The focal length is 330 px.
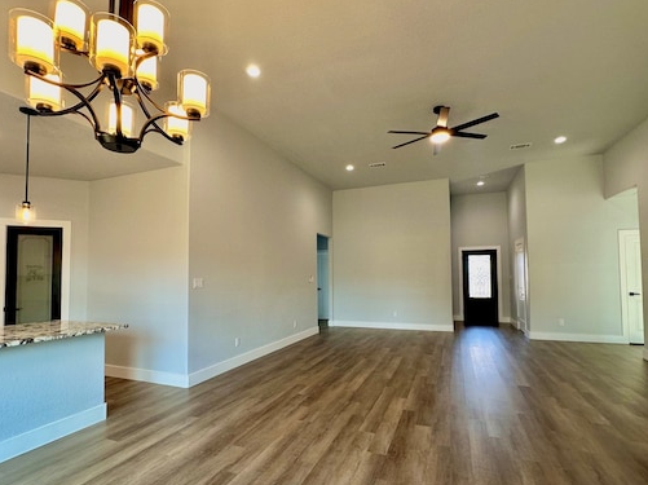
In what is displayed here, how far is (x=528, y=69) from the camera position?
3.66 m

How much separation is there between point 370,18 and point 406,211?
556 cm

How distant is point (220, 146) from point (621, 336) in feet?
25.0

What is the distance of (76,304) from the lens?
15.0 ft

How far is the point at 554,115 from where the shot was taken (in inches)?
187

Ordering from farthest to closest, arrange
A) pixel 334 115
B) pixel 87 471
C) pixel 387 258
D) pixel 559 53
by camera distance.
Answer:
pixel 387 258 → pixel 334 115 → pixel 559 53 → pixel 87 471

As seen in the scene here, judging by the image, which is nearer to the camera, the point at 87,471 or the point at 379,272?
the point at 87,471

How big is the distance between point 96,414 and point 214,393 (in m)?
1.10

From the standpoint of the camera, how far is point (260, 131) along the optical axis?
16.9 feet

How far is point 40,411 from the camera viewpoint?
8.34 feet

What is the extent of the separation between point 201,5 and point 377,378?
4211mm

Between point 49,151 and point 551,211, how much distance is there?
26.2ft

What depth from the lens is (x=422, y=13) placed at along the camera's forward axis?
2895 millimetres

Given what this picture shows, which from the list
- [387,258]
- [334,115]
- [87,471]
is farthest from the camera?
[387,258]

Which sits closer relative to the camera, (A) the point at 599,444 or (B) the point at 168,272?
(A) the point at 599,444

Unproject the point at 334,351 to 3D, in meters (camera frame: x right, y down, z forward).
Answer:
(0.18, 1.90, 5.67)

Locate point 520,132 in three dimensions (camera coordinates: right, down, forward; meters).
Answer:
(3.04, -1.68, 5.28)

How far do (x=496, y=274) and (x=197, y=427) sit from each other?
8.91 meters

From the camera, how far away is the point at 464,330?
7.81 metres

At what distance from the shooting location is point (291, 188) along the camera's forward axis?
21.5 ft

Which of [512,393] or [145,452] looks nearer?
[145,452]

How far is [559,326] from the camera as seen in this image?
639cm

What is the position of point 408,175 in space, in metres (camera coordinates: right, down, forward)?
(1.88, -1.47, 7.58)
